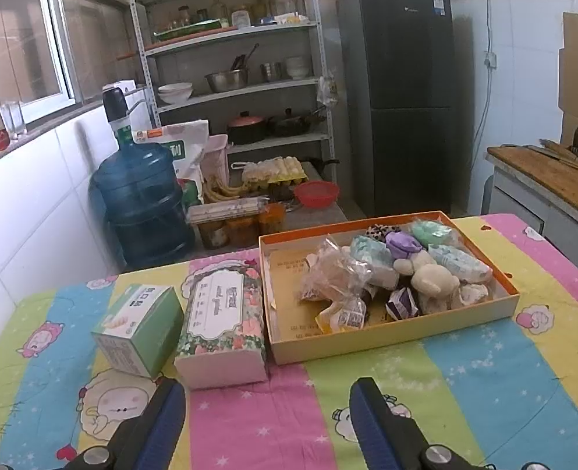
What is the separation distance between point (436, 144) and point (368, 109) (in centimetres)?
49.2

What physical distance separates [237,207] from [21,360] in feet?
2.73

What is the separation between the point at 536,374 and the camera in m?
0.29

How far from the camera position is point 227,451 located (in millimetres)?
272

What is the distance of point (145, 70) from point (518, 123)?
203.4 cm

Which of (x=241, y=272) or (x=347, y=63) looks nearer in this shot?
(x=241, y=272)

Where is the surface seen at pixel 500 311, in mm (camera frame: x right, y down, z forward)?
(252, 81, 363)

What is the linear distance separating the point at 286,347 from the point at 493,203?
1.24 meters

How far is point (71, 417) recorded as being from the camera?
30.9 centimetres

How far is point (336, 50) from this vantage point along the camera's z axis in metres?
2.13

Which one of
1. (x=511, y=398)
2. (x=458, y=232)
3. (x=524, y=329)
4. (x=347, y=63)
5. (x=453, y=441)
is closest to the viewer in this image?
(x=453, y=441)

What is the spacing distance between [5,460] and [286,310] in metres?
0.40

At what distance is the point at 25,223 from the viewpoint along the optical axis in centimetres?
62.9

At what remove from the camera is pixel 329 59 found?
7.065 feet

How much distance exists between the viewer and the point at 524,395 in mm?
275

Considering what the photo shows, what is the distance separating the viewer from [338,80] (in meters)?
2.22

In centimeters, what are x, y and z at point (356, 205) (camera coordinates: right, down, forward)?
(48.0, -21.8, 251.9)

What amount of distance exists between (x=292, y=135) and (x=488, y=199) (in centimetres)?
119.3

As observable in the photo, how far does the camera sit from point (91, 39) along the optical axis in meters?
1.60

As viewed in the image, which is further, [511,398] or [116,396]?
[116,396]

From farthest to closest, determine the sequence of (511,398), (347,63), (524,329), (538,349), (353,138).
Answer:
(353,138) → (347,63) → (524,329) → (538,349) → (511,398)

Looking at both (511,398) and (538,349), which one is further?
(538,349)

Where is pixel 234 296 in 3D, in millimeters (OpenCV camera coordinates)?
(-58, 65, 374)
